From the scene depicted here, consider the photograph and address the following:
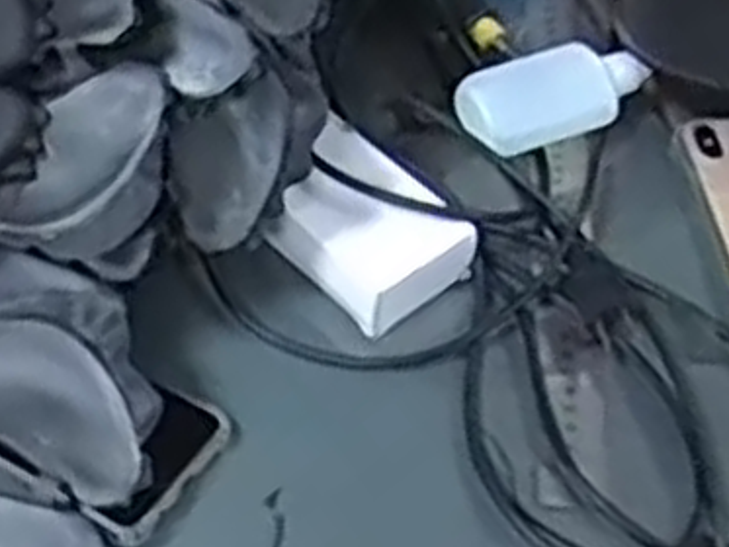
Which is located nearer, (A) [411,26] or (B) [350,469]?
(B) [350,469]

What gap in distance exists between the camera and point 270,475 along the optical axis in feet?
2.007

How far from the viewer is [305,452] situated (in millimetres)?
617

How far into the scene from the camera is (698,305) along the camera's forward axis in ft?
2.233

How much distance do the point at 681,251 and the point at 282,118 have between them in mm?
208

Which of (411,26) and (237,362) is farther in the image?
(411,26)

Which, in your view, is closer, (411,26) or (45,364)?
(45,364)

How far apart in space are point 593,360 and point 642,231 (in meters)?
0.085

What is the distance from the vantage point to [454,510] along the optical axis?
60.2 centimetres

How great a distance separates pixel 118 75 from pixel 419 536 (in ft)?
0.763

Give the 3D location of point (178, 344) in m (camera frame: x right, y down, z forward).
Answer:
(-0.088, 0.034, 0.664)

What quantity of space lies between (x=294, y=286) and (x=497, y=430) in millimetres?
136

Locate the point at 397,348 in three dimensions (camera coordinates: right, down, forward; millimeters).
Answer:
(15, 35, 661)

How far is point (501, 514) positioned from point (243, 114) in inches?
8.12

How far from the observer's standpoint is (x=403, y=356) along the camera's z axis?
2.158ft

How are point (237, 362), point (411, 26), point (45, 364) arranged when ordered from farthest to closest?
point (411, 26) → point (237, 362) → point (45, 364)

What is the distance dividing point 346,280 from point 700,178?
19.2cm

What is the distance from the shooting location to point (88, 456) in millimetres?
572

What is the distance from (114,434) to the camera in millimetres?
575

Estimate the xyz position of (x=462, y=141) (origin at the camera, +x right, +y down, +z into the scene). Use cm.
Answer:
(4.8, -6.6, 72.3)

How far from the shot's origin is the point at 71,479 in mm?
571

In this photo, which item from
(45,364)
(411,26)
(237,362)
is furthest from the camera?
(411,26)

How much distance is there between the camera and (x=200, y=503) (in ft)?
1.987
